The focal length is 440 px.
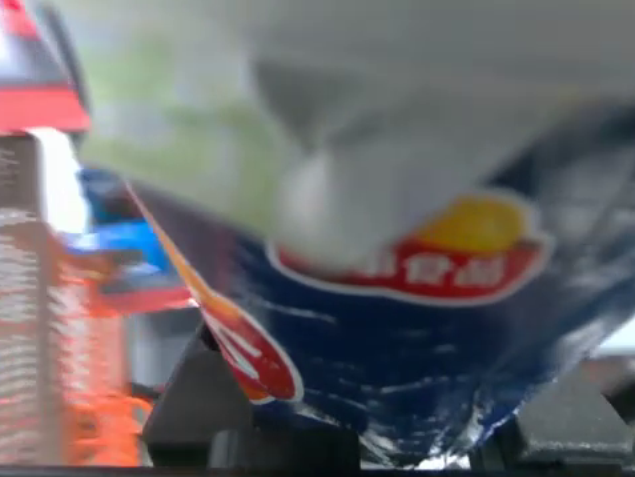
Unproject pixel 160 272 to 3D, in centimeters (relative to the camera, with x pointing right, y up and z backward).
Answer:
(-28.0, -6.1, -77.5)

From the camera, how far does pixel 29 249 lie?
45.1cm

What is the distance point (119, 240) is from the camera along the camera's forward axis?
0.696m

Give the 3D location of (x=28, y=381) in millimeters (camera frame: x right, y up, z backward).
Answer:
(-257, -128, -385)

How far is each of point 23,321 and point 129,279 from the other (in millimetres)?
357

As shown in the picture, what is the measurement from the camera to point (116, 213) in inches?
30.81

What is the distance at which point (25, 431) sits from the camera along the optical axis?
0.365 metres

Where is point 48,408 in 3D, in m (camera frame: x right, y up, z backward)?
(-0.235, -0.148, -0.377)

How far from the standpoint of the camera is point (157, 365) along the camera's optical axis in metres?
1.056

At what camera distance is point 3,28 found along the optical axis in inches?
17.76

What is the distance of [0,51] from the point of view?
1.413 feet

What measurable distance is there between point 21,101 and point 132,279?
0.407 m

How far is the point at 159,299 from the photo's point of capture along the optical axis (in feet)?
2.581

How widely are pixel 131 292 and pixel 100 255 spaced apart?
9.7 centimetres

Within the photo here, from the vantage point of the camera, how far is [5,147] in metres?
0.433
